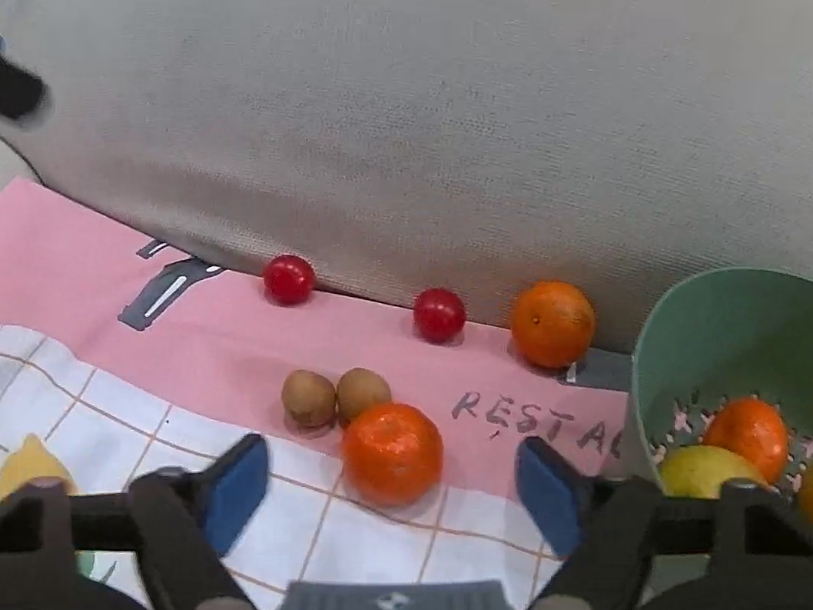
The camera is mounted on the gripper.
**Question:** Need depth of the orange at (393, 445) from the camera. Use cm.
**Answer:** 23.0 centimetres

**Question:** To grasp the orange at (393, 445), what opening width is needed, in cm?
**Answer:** 4.1 centimetres

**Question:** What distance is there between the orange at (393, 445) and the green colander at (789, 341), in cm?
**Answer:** 20.6 centimetres

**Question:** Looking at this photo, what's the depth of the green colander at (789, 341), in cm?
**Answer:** 25.4 centimetres

